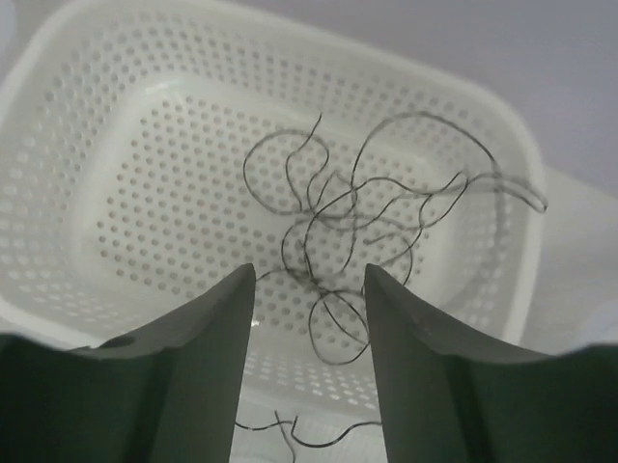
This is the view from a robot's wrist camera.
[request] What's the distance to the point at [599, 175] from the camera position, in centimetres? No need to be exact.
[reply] Close to 32 centimetres.
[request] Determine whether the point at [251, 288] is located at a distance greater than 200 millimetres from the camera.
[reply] nope
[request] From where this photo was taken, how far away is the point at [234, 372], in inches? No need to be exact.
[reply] Close to 4 inches.
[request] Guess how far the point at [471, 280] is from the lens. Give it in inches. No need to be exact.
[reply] Maybe 11 inches.
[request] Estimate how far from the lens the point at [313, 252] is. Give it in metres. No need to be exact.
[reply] 0.31 metres, roughly.
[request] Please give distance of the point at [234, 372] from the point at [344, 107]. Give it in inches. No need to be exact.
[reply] Best guess: 10 inches.
